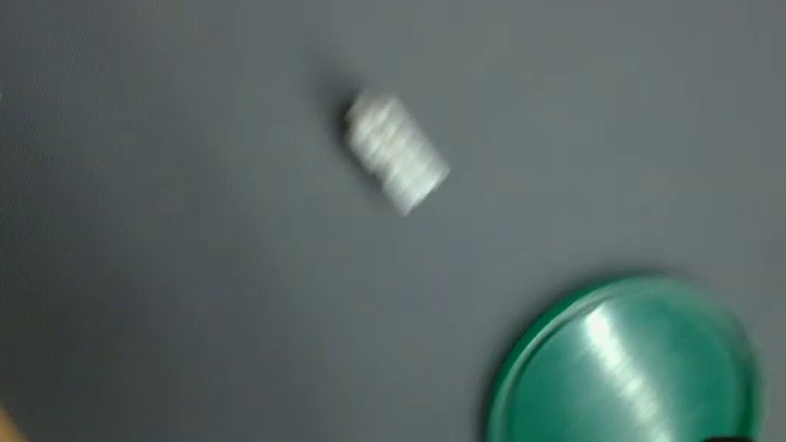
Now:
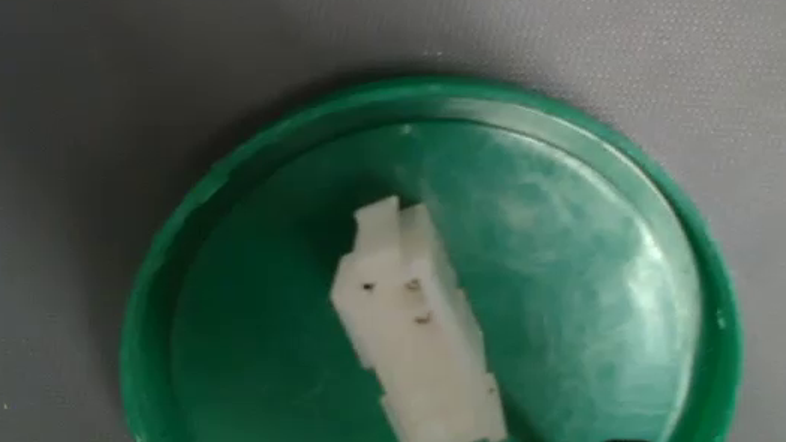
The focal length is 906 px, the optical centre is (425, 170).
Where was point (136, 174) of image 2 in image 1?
[498, 322]
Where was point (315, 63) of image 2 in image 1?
[584, 275]
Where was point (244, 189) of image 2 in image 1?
[551, 331]
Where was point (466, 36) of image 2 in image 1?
[648, 267]
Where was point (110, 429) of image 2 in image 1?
out of view
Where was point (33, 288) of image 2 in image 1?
[437, 376]
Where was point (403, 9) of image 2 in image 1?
[624, 254]
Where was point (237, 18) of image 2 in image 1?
[555, 253]
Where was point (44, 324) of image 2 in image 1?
[438, 396]
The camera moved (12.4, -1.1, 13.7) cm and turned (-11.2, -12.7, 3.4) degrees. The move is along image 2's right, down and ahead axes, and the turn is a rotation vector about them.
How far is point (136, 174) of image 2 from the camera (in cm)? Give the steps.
In image 1: (498, 322)
Lens distortion: small
Corrected for the turn = (498, 322) rotated by (11.2, 12.7, -3.4) degrees = (709, 135)
Parallax in x = 709 - 136 = 573 px
Pixels from centre = 709 - 425 = 284 px
Depth = (focal length · move right - pixels from centre · move ahead) / parallax = (906 · 12.4 - 284 · 13.7) / 573 = (11234.4 - 3890.8) / 573 = 7343.6 / 573 = 12.8 cm
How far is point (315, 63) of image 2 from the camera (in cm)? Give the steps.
In image 1: (584, 275)
Lens distortion: small
Corrected for the turn = (584, 275) rotated by (11.2, 12.7, -3.4) degrees = (804, 81)
Parallax in x = 804 - 315 = 489 px
Pixels from centre = 804 - 425 = 379 px
Depth = (focal length · move right - pixels from centre · move ahead) / parallax = (906 · 12.4 - 379 · 13.7) / 489 = (11234.4 - 5192.3) / 489 = 6042.1 / 489 = 12.4 cm
